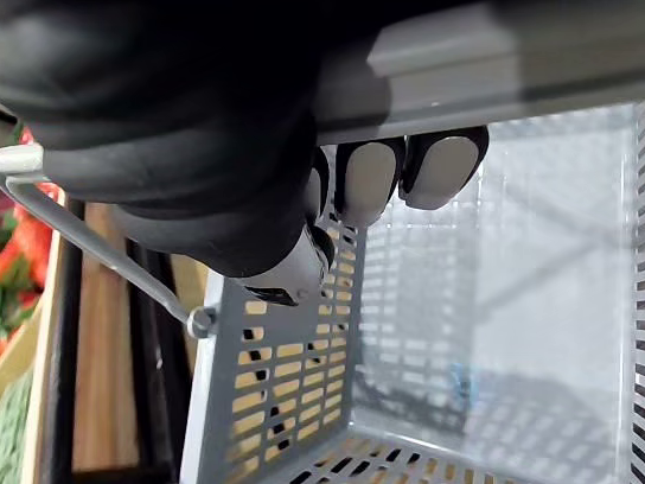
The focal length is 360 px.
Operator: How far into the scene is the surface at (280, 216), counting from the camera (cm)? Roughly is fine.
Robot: Approximately 7 centimeters.
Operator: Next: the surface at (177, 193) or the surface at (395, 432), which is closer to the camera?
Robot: The surface at (177, 193).
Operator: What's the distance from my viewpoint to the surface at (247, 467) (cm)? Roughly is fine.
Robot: Approximately 21 centimeters.
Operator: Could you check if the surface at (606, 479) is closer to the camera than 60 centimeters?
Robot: Yes.
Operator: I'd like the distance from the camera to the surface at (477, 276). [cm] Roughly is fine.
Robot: Approximately 30 centimeters.
